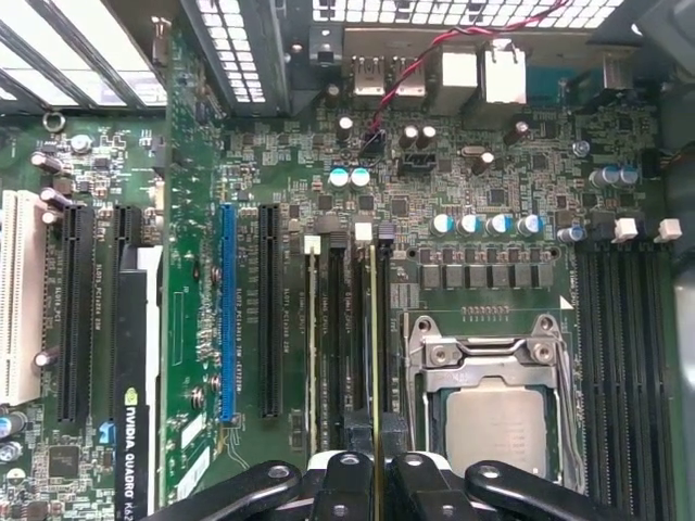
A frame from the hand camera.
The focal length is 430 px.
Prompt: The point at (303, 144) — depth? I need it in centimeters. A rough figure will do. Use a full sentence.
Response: The point at (303, 144) appears at a camera distance of 20 centimetres.

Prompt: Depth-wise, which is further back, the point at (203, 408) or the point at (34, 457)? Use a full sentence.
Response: Measured from the camera, the farther of the point at (203, 408) and the point at (34, 457) is the point at (34, 457).

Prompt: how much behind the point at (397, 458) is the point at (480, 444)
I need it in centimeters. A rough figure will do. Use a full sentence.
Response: The front-to-back separation from the point at (397, 458) back to the point at (480, 444) is 6 centimetres.

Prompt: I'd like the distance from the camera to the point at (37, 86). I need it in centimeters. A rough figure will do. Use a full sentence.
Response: In this image, the depth of the point at (37, 86) is roughly 17 centimetres.

